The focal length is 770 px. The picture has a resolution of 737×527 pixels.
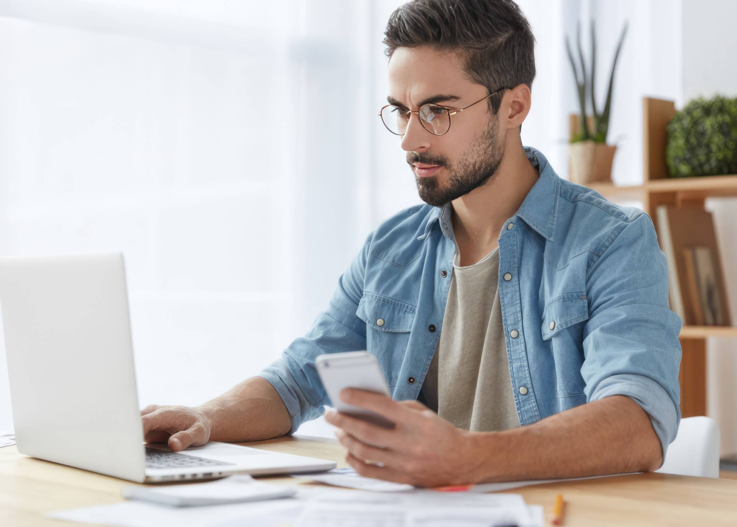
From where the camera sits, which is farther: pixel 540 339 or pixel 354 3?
pixel 354 3

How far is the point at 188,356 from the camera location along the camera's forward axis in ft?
7.98

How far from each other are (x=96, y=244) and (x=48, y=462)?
3.78 ft

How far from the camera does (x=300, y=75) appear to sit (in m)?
2.73

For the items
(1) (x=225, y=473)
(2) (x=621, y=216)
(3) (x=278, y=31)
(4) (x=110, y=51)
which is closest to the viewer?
(1) (x=225, y=473)

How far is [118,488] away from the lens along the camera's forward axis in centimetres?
96

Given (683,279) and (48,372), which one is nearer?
(48,372)

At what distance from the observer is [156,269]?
7.75 feet

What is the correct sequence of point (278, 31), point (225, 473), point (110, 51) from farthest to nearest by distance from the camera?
point (278, 31)
point (110, 51)
point (225, 473)

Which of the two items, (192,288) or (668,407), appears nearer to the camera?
(668,407)

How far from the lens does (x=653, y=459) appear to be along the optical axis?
109 cm

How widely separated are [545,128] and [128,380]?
2.93 m

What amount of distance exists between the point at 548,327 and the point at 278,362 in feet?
1.76

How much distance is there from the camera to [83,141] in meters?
2.19

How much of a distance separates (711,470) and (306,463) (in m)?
0.68

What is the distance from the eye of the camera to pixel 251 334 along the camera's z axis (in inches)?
103

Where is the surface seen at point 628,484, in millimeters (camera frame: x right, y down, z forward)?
(339, 289, 1003)

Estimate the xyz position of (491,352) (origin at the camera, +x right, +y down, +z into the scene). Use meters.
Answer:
(0.23, 0.17, 1.44)

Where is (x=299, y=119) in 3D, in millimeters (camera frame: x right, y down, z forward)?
(-243, -511, 2717)

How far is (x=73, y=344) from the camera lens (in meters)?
1.00

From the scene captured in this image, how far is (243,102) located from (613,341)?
5.75 feet

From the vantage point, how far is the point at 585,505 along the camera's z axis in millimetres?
883

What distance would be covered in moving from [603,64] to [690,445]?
245 cm
